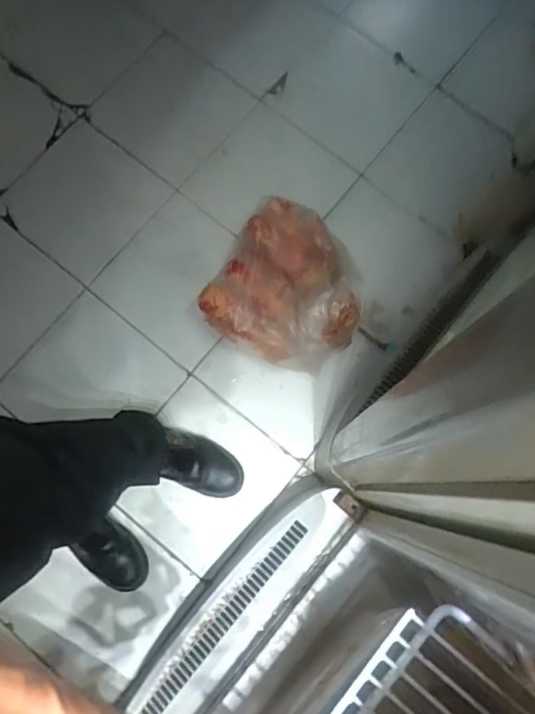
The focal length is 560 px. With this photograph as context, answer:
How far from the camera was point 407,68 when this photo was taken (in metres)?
1.472

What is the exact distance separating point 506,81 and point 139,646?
1.674m

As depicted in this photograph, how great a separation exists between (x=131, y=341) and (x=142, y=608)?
0.534 m

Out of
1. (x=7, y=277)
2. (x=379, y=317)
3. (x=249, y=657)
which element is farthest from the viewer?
(x=7, y=277)

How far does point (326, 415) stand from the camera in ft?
4.068

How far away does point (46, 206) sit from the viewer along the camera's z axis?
1307 mm

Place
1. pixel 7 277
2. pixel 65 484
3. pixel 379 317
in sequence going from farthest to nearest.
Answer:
pixel 7 277, pixel 379 317, pixel 65 484

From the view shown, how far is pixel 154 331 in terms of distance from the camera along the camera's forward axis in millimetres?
1502

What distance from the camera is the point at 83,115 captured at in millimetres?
1335

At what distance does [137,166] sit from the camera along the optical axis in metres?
1.332

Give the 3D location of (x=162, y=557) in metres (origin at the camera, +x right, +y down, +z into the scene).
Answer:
(-0.210, 0.400, 1.115)

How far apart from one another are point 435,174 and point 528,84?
344mm

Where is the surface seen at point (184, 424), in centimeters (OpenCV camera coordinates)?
(-17.5, 14.4, 118.7)

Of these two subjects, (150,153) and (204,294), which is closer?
(204,294)

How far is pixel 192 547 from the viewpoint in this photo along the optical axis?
3.725 feet

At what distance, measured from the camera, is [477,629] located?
0.422 m

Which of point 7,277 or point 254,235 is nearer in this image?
point 254,235

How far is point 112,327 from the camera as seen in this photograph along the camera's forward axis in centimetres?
119.5

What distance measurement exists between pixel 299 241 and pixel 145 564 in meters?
0.698

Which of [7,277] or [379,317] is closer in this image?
[379,317]

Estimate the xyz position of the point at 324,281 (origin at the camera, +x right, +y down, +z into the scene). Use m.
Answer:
(0.112, -0.147, 1.093)

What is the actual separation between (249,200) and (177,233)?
0.617ft

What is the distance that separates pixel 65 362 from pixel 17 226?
1.212ft
